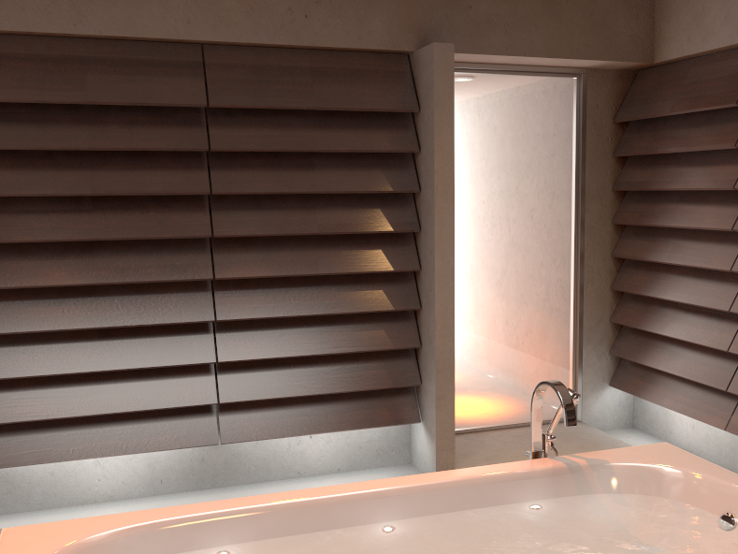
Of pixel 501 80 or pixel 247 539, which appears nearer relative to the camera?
pixel 247 539

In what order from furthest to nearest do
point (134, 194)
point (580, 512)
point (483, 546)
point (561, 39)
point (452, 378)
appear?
point (561, 39) > point (452, 378) > point (134, 194) > point (580, 512) > point (483, 546)

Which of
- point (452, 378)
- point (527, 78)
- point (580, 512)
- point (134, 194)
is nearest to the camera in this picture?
point (580, 512)

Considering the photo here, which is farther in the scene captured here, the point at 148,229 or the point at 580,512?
the point at 148,229

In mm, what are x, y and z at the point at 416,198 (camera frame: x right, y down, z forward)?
(234, -381, 4041)

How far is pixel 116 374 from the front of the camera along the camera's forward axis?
373cm

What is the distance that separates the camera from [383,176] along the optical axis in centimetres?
395

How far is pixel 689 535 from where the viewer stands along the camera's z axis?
2171 mm

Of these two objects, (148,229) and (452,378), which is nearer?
(148,229)

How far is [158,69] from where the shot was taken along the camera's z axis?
3659 mm

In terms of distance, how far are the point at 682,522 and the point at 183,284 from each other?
2.37 meters

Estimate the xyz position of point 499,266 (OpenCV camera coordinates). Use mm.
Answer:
(721, -59, 4533)

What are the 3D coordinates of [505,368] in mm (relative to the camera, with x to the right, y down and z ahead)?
(764, 510, 4604)

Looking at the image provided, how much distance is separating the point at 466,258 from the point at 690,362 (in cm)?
127

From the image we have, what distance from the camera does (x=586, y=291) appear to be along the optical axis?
15.3ft

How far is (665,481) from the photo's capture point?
2.46m

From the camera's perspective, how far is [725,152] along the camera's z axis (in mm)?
3899

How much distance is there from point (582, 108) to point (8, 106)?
113 inches

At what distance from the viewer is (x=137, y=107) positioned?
12.0 ft

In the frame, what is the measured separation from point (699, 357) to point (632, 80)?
5.33ft

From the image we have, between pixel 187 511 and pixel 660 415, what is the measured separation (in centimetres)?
319

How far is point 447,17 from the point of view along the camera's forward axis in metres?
4.01

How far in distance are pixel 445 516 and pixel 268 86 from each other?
2197 mm
